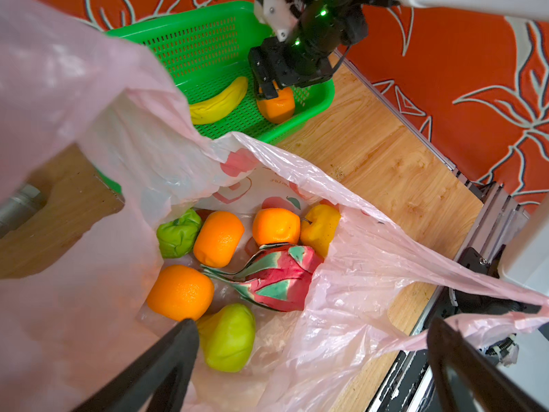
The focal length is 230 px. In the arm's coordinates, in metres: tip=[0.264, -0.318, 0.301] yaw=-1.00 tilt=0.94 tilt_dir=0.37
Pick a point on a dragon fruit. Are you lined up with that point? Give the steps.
Dragon fruit: pixel (279, 281)
Spot straight below the gripper: (260, 321)
Gap right in the image ≈ 0.015 m
Gap up in the image ≈ 0.044 m
Image right, in the arm's axes = (cos(yaw), sin(yaw)) = (cos(-1.00), sin(-1.00)) = (0.540, -0.841)
Image up, in the arm's axes = (-sin(yaw), cos(yaw)) = (0.841, 0.540)
Move = gap right × image right + gap up × image up = 0.015 × (0.540, -0.841) + 0.044 × (0.841, 0.540) = (0.045, 0.011) m
New position = tip + move = (0.264, -0.318) + (0.045, 0.011) = (0.309, -0.307) m
Length of the move = √(0.045² + 0.011²) = 0.046 m
Lined up (within 0.02 m)? 0.046 ≥ 0.02, so no
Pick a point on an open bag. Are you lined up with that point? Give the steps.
Open bag: pixel (350, 249)
Spot straight below the gripper: (260, 321)
Gap right in the image ≈ 0.094 m
Gap up in the image ≈ 0.075 m
Image right, in the arm's axes = (cos(yaw), sin(yaw)) = (cos(-1.00), sin(-1.00)) = (0.540, -0.841)
Image up, in the arm's axes = (-sin(yaw), cos(yaw)) = (0.841, 0.540)
Move = gap right × image right + gap up × image up = 0.094 × (0.540, -0.841) + 0.075 × (0.841, 0.540) = (0.114, -0.039) m
New position = tip + move = (0.264, -0.318) + (0.114, -0.039) = (0.378, -0.357) m
Length of the move = √(0.114² + (-0.039)²) = 0.120 m
Lined up (within 0.02 m)? 0.120 ≥ 0.02, so no
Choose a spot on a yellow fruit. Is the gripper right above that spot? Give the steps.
Yellow fruit: pixel (319, 228)
Spot straight below the gripper: (260, 321)
Gap right in the image ≈ 0.073 m
Gap up in the image ≈ 0.118 m
Image right, in the arm's axes = (cos(yaw), sin(yaw)) = (cos(-1.00), sin(-1.00)) = (0.540, -0.841)
Image up, in the arm's axes = (-sin(yaw), cos(yaw)) = (0.841, 0.540)
Move = gap right × image right + gap up × image up = 0.073 × (0.540, -0.841) + 0.118 × (0.841, 0.540) = (0.139, 0.002) m
New position = tip + move = (0.264, -0.318) + (0.139, 0.002) = (0.403, -0.316) m
Length of the move = √(0.139² + 0.002²) = 0.139 m
Lined up (within 0.02 m)? 0.139 ≥ 0.02, so no
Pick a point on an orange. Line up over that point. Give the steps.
Orange: pixel (279, 106)
Spot straight below the gripper: (260, 321)
Gap right in the image ≈ 0.002 m
Gap up in the image ≈ 0.332 m
Image right, in the arm's axes = (cos(yaw), sin(yaw)) = (cos(-1.00), sin(-1.00)) = (0.540, -0.841)
Image up, in the arm's axes = (-sin(yaw), cos(yaw)) = (0.841, 0.540)
Move = gap right × image right + gap up × image up = 0.002 × (0.540, -0.841) + 0.332 × (0.841, 0.540) = (0.280, 0.178) m
New position = tip + move = (0.264, -0.318) + (0.280, 0.178) = (0.544, -0.140) m
Length of the move = √(0.280² + 0.178²) = 0.332 m
Lined up to begin with (within 0.02 m)? 0.332 ≥ 0.02, so no
